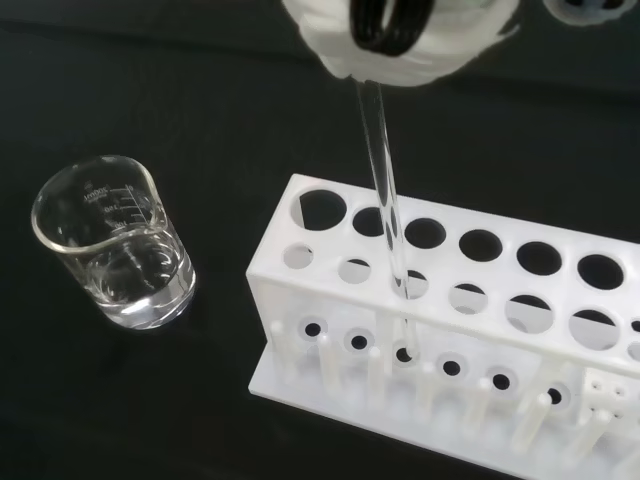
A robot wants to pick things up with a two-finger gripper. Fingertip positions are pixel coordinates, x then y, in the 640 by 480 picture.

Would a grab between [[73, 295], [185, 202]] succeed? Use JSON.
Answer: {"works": true}

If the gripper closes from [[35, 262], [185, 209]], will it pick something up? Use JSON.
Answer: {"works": true}

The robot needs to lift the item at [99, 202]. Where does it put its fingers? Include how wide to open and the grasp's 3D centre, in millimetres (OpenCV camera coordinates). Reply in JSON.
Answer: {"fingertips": [[36, 270], [179, 195]], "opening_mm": 90, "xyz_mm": [-124, -5, 360]}

